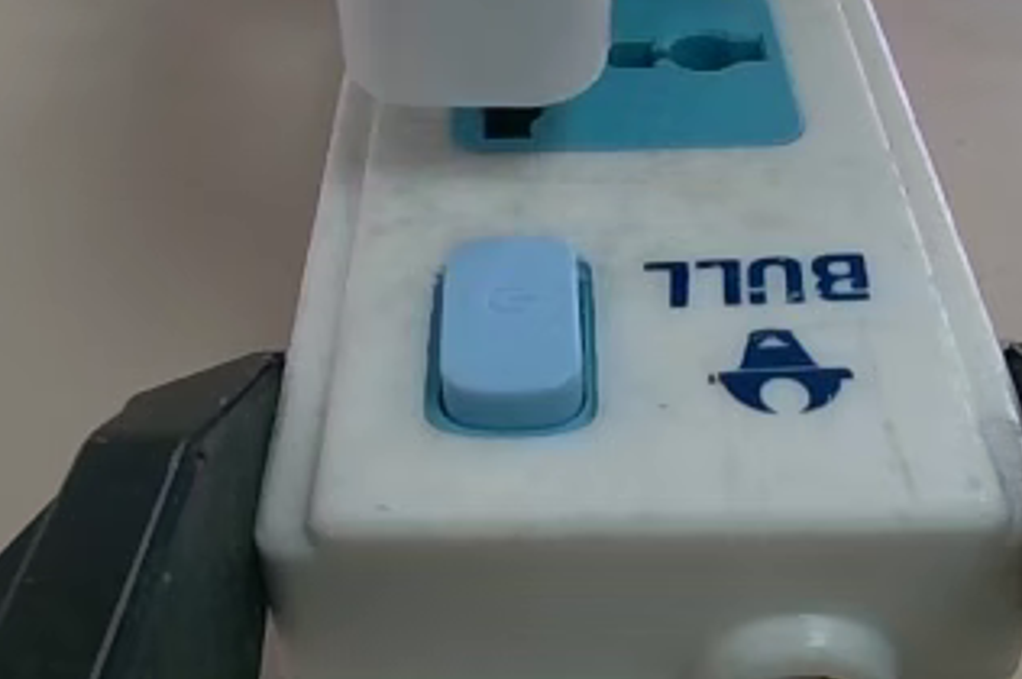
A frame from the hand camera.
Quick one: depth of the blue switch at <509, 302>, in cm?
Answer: Somewhere near 10.1 cm.
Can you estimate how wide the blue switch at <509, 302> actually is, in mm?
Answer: About 11 mm across.
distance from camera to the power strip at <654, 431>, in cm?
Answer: 9.5 cm, roughly.
